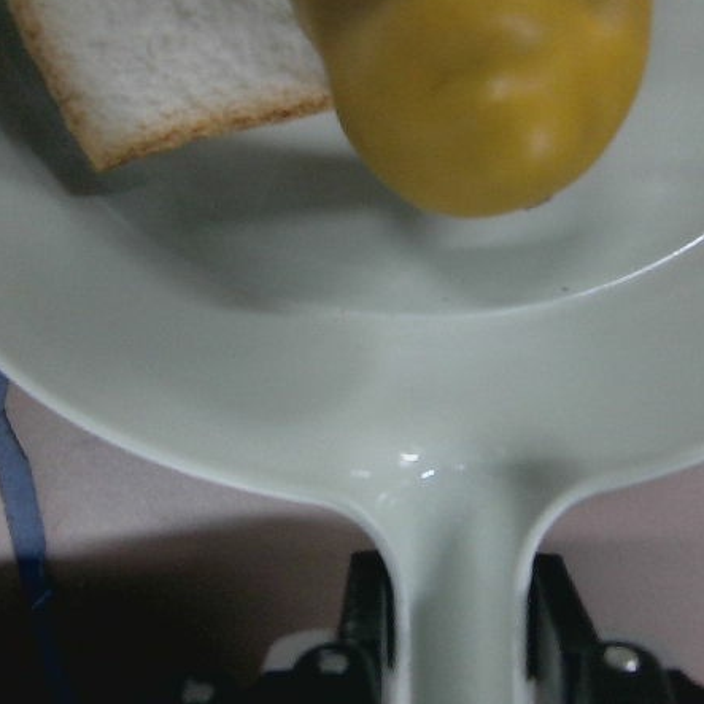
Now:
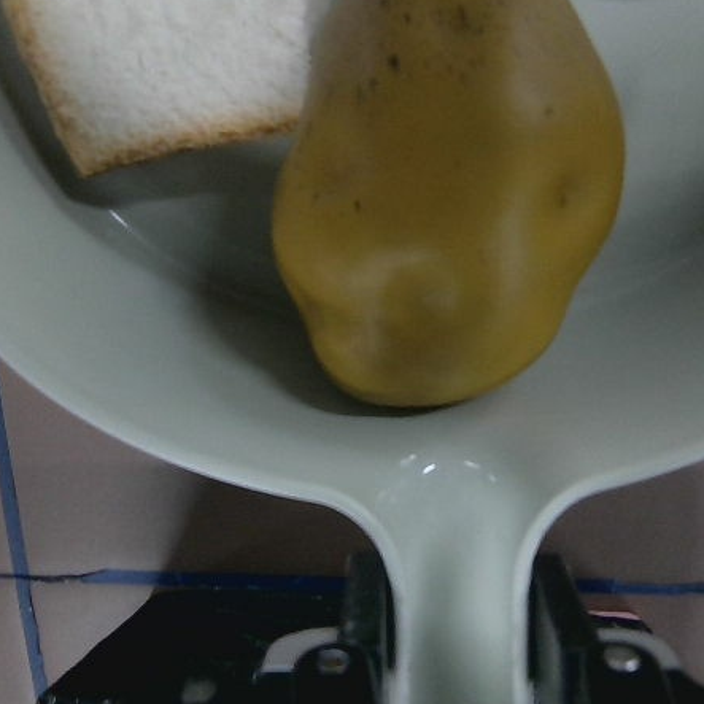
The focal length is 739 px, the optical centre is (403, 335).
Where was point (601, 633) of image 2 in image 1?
on the gripper
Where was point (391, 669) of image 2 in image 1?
moved
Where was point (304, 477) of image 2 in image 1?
moved
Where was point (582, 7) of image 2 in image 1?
out of view
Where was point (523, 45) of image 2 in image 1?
out of view
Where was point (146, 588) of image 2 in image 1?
out of view
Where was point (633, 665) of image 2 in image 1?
on the gripper
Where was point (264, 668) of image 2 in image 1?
on the gripper
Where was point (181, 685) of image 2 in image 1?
on the gripper
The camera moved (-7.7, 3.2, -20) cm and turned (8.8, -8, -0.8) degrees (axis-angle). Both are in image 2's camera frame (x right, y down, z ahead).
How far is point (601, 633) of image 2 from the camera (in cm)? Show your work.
In image 1: it moves with the camera, so can't triangulate
Estimated depth ≈ 12.5 cm
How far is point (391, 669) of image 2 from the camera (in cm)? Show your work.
In image 1: it moved, so can't triangulate
Estimated depth ≈ 13.2 cm
